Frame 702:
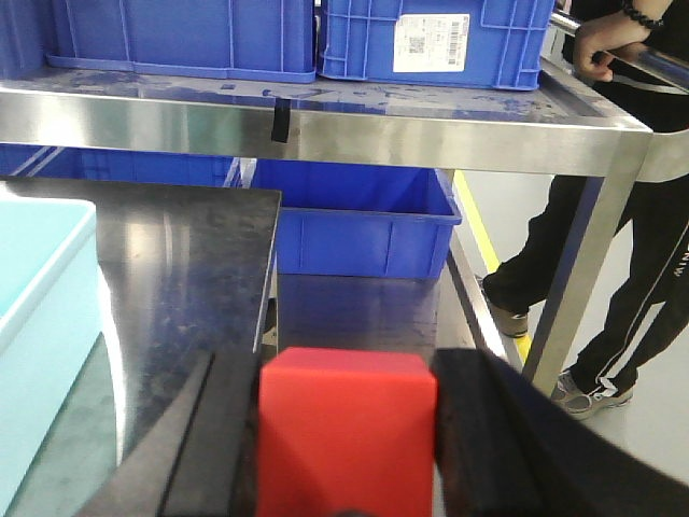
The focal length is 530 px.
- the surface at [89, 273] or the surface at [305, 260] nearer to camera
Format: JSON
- {"result": "surface at [89, 273]"}
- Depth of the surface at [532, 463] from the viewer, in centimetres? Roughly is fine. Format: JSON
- {"result_cm": 8}
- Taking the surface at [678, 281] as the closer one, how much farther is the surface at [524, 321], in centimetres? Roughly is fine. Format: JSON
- {"result_cm": 48}
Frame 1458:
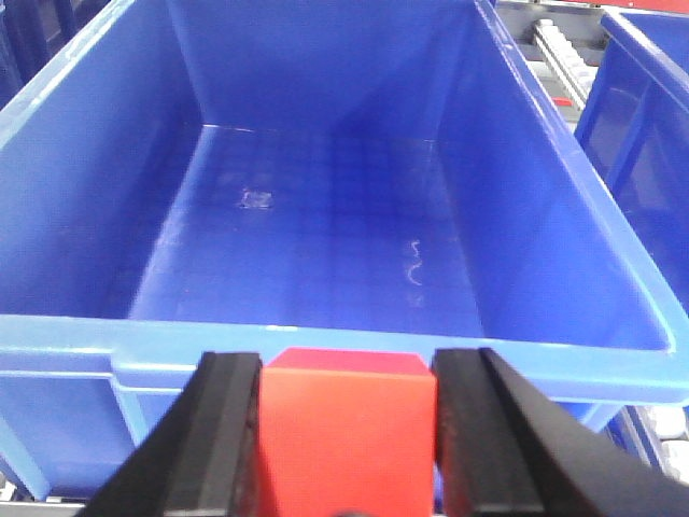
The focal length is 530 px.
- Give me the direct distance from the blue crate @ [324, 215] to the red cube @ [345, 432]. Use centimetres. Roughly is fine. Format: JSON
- {"result_cm": 44}
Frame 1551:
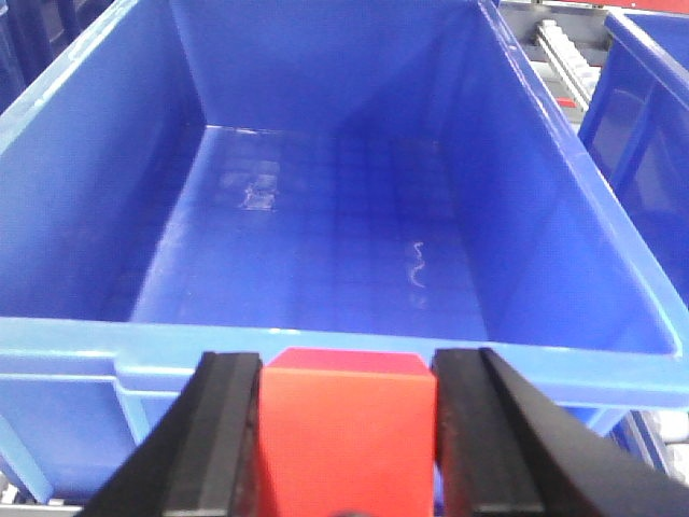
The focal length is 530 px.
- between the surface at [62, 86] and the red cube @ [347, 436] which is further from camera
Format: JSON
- {"result": "surface at [62, 86]"}
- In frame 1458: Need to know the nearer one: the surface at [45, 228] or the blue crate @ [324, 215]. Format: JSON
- {"result": "surface at [45, 228]"}
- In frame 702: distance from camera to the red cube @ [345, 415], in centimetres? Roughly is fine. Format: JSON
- {"result_cm": 10}
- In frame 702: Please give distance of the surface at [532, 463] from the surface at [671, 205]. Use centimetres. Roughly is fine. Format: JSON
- {"result_cm": 116}
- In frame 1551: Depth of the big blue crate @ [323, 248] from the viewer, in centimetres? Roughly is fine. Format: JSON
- {"result_cm": 49}
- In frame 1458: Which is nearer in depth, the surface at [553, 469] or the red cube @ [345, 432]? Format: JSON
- {"result": "surface at [553, 469]"}
